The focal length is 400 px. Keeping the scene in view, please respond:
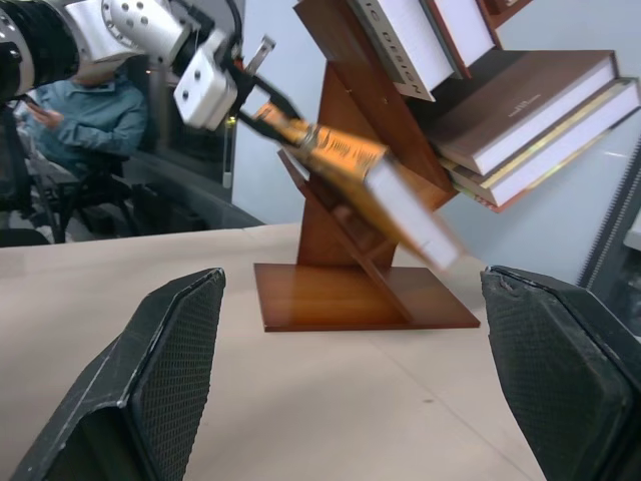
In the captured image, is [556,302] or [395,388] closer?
[556,302]

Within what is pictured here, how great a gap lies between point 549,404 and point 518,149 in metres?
0.355

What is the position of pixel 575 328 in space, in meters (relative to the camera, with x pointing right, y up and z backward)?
(0.045, -0.015, -0.068)

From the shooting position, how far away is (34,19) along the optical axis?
0.294 m

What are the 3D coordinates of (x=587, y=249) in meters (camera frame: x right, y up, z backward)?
(0.527, -0.017, -0.757)

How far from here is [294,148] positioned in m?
0.371

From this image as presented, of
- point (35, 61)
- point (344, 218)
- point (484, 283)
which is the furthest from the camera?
point (344, 218)

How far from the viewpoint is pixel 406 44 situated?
31.8 centimetres

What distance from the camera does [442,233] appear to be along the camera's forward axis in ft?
1.240

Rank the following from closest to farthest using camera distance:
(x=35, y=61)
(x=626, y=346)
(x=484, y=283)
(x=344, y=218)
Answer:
(x=626, y=346) < (x=484, y=283) < (x=35, y=61) < (x=344, y=218)

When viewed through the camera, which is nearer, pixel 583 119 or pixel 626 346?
pixel 626 346

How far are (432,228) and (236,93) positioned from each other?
213 millimetres

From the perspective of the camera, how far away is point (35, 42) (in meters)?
0.295

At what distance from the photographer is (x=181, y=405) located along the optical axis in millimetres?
73

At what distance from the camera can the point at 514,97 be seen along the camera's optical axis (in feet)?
1.311

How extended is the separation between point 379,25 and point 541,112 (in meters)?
0.171

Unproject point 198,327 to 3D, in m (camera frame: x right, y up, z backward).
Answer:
(-0.024, -0.018, -0.084)

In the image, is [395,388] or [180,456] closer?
[180,456]

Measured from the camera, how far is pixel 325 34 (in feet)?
1.293

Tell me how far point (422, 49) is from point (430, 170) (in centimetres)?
15.8

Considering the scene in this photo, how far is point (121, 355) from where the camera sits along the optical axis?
0.065m

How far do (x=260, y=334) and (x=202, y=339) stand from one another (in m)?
0.364

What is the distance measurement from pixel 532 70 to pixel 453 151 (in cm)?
12.9
